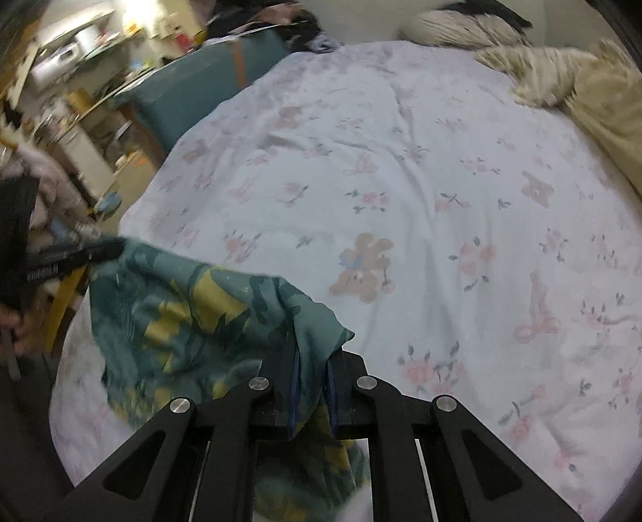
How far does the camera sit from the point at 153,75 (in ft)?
1.249

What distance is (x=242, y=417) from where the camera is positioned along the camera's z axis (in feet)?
0.193

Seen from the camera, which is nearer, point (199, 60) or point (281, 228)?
point (281, 228)

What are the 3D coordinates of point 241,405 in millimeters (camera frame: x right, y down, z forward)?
(-23, 42, 64)

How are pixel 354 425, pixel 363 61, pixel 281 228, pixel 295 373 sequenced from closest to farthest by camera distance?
1. pixel 354 425
2. pixel 295 373
3. pixel 281 228
4. pixel 363 61

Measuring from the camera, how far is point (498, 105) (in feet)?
1.193

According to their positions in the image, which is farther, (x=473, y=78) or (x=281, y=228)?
(x=473, y=78)

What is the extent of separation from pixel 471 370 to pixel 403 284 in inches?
3.81

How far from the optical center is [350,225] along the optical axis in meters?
0.276

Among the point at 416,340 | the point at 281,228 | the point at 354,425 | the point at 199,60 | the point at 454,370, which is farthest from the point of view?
the point at 199,60

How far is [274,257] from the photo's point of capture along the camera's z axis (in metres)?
0.272

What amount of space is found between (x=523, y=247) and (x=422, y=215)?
4.59 inches

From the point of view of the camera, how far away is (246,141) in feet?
1.424

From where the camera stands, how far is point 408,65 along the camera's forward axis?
600 mm

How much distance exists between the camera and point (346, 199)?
11.78 inches

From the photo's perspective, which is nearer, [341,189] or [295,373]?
[295,373]

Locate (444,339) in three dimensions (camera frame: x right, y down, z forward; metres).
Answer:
(0.099, 0.062, 0.182)

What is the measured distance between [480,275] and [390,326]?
0.315 ft

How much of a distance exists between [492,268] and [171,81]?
27.39 inches

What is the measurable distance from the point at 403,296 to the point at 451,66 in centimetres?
82.2

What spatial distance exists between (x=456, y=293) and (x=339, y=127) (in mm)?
338

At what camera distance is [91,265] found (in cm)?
17.7

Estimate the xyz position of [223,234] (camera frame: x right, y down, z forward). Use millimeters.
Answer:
(-123, -34, 309)
